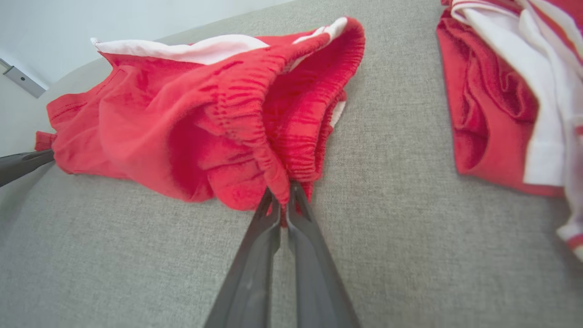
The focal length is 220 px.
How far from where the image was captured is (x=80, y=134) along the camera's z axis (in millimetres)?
174

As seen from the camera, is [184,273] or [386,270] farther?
[184,273]

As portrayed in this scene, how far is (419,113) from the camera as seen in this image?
12.2 centimetres

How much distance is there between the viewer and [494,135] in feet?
0.29

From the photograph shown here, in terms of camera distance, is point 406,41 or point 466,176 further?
point 406,41

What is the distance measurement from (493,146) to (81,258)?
24.4 cm

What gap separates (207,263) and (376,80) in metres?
0.15

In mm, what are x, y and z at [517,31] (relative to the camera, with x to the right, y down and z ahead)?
(115, -66, 106)

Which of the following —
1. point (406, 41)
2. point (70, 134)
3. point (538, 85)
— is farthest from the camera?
point (70, 134)

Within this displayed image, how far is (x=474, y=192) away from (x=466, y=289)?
4.0cm

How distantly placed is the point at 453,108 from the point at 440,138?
0.69 inches

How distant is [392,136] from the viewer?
0.12 m

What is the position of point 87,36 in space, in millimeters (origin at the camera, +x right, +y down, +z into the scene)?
(-562, -350, 594)

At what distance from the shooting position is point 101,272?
5.44 inches

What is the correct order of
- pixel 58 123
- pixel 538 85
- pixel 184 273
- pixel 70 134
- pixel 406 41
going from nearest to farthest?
1. pixel 538 85
2. pixel 184 273
3. pixel 406 41
4. pixel 70 134
5. pixel 58 123

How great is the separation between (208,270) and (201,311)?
1.9 cm

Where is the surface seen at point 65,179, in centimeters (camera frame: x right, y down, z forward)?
(-20.2, 1.6, 19.4)

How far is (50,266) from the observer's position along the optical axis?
0.16 metres

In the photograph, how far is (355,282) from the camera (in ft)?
0.31

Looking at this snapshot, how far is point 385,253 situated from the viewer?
0.10 meters

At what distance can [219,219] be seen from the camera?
0.416 feet

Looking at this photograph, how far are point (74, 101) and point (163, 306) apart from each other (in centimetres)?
22.2

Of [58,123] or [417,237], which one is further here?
[58,123]
